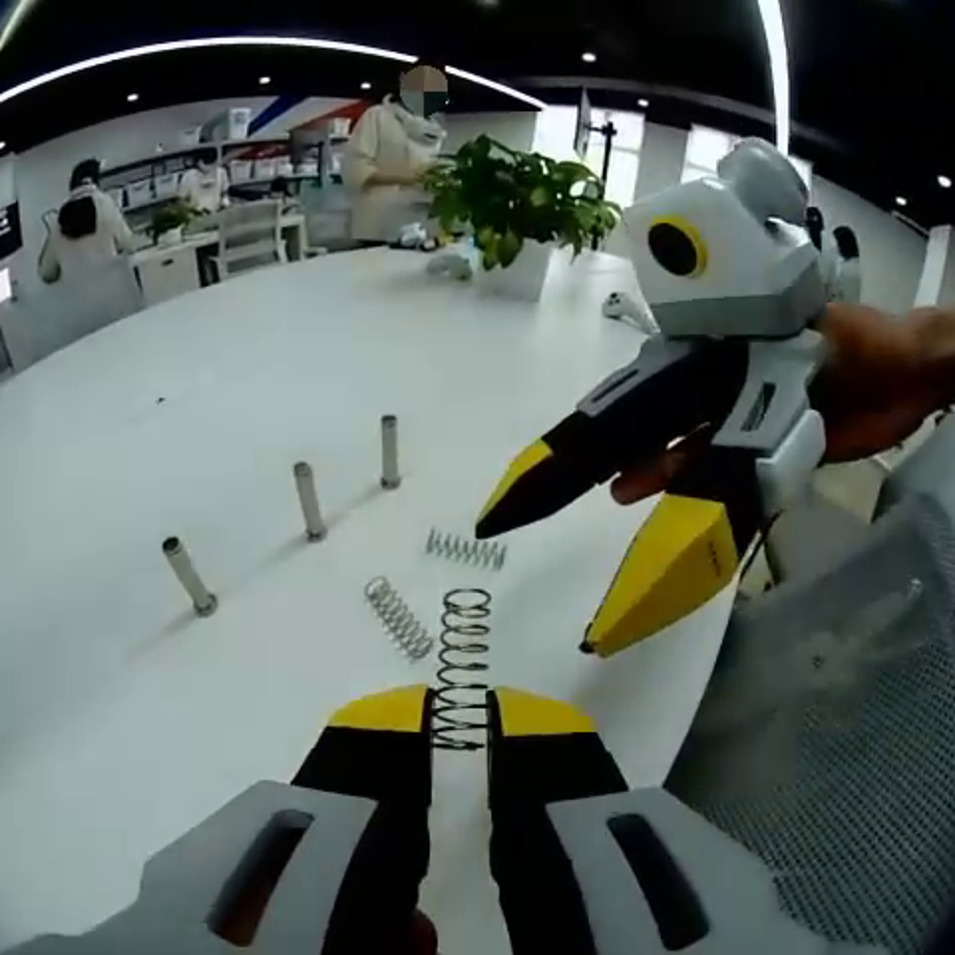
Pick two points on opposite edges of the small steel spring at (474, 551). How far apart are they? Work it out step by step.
Physical size ≈ 5.3 cm
Opposite edges: (426, 541), (504, 558)
Size in pixels = √((504 - 426)² + (558 - 541)²) = 80 px
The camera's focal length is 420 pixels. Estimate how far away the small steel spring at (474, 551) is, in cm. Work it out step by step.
Depth = focal length × physical size / size in pixels = 420 × 5.3 / 80 = 27.8 cm
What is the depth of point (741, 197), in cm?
9.7
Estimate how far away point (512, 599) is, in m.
0.25
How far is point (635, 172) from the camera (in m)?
3.83
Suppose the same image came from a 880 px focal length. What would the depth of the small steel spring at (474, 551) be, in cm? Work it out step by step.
Depth = focal length × physical size / size in pixels = 880 × 5.3 / 80 = 58.3 cm
